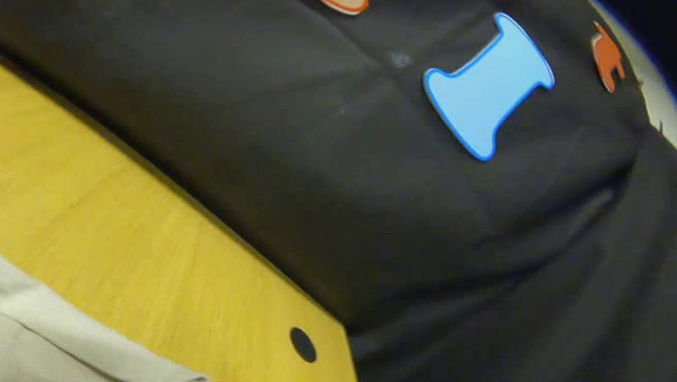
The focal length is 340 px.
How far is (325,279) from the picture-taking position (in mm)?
520

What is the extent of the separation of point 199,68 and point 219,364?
34.4 cm

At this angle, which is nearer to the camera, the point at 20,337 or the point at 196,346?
the point at 20,337

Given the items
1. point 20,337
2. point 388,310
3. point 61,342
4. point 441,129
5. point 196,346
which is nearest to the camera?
point 20,337

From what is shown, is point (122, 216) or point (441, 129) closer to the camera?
point (122, 216)

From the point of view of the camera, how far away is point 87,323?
5.56 inches

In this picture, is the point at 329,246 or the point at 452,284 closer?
the point at 329,246

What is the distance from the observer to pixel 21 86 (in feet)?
0.82

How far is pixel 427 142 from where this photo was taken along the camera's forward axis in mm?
450

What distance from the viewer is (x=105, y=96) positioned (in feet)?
1.05

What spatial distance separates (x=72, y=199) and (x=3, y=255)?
103 millimetres

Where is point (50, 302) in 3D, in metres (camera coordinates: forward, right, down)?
(0.128, -0.160, 0.067)

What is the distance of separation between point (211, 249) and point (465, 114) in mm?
405

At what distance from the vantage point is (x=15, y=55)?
0.857 ft

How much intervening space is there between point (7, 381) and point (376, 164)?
0.44 meters

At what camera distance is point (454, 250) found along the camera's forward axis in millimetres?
571

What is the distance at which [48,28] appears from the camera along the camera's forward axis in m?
0.26

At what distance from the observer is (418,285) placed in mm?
590

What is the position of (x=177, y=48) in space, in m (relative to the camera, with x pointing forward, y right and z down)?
(0.316, -0.156, -0.190)

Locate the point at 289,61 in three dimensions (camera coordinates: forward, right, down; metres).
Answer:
(0.356, -0.041, -0.167)

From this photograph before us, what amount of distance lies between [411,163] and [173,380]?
1.309 ft

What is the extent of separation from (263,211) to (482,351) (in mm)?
614

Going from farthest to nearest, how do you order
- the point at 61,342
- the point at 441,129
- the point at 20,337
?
the point at 441,129
the point at 61,342
the point at 20,337
